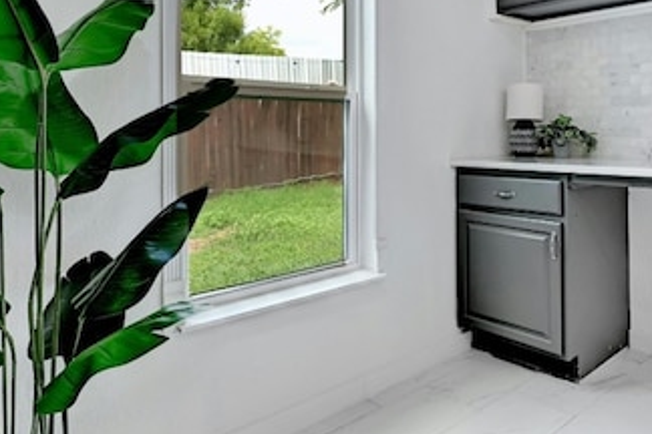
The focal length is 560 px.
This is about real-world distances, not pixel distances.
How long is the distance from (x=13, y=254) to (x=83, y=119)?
471mm

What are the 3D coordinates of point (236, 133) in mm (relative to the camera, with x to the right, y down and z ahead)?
(-318, -325, 2200)

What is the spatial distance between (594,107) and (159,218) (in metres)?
2.40

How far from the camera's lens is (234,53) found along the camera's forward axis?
2154mm

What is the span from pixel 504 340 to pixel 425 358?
42 cm

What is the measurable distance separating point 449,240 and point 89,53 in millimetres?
1974

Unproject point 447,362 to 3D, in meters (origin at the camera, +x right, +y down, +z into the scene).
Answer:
(0.63, 0.72, 2.85)

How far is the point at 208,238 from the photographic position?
2.20m

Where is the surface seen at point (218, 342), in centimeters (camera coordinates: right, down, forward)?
(-35, 42, 213)

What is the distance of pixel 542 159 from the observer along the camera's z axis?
2867 millimetres

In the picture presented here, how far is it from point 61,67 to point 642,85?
258 cm

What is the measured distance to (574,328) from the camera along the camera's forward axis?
248cm

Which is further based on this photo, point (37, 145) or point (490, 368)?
point (490, 368)

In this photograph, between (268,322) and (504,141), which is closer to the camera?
(268,322)

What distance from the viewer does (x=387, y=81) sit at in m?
2.50

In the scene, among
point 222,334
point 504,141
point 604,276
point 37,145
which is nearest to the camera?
point 37,145

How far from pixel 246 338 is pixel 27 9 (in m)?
1.35

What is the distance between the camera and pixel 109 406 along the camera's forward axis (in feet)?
6.35

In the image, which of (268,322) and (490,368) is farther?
(490,368)

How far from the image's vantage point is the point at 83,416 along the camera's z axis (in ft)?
6.21

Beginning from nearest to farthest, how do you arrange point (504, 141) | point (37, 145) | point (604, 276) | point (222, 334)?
point (37, 145) < point (222, 334) < point (604, 276) < point (504, 141)

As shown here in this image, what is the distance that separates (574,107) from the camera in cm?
293

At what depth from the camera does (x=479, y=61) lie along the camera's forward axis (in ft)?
9.54
